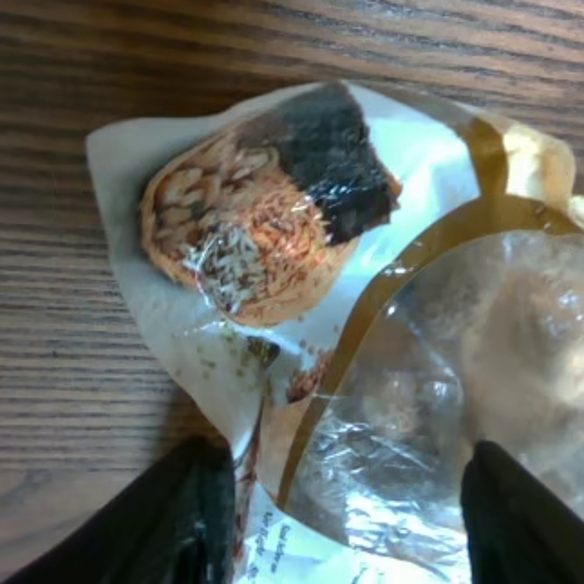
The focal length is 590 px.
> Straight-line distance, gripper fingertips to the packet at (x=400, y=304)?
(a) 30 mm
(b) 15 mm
a
